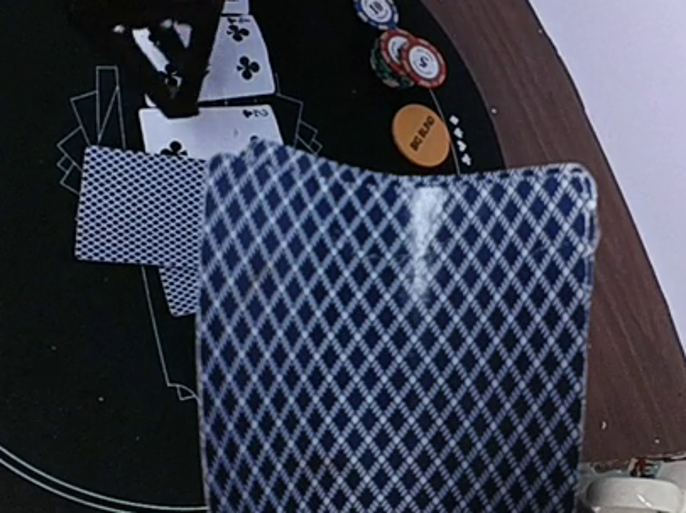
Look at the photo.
- Is the orange disc's width under 0.8 inches?
[A] Yes
[B] No
- B
- Tell me how far into the scene the orange disc sits, measured from the camera.
[A] 8 inches
[B] 16 inches
- B
- How far away from the viewer does the shell-print mug sit?
[A] 5 inches
[B] 22 inches
[C] 11 inches
- C
